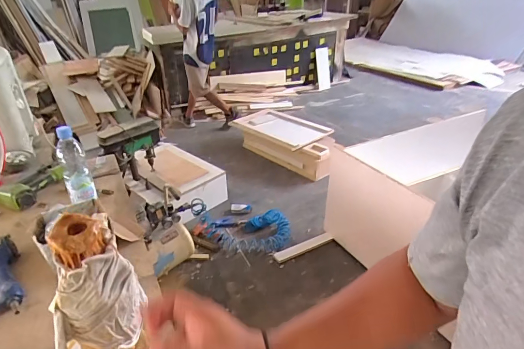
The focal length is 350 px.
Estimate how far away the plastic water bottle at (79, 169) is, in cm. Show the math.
Endpoints: (60, 126), (85, 200)
Real size ~ 19.9 cm
Apparent size = sqrt((85 - 60)**2 + (200 - 126)**2) = 78 px
Distance = focal length * real size / apparent size = 350 * 19.9 / 78 = 89.3 cm
